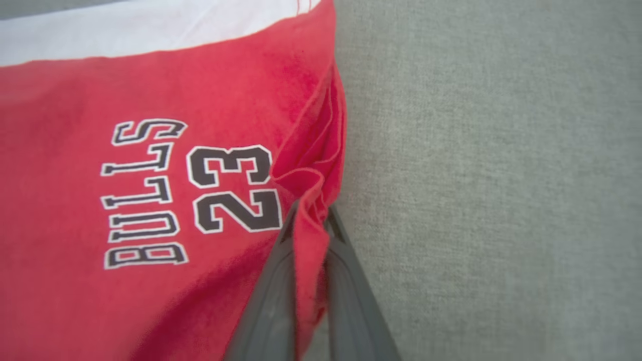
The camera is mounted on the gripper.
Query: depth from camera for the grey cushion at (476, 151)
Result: 10.6cm
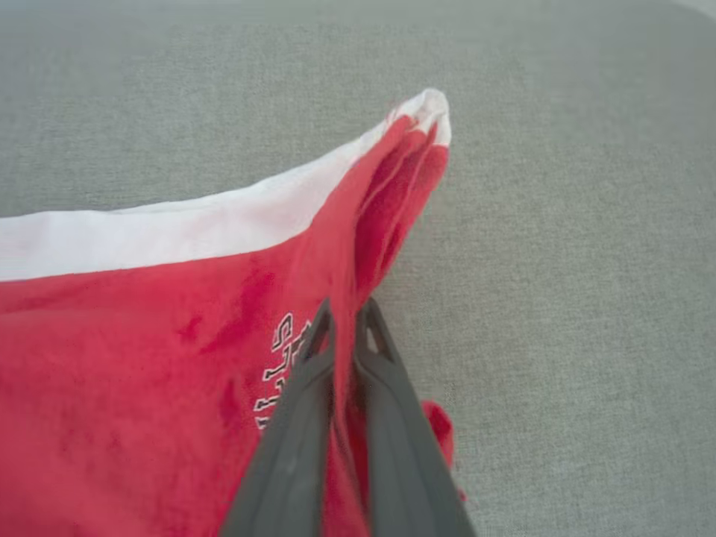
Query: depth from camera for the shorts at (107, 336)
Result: 16.6cm
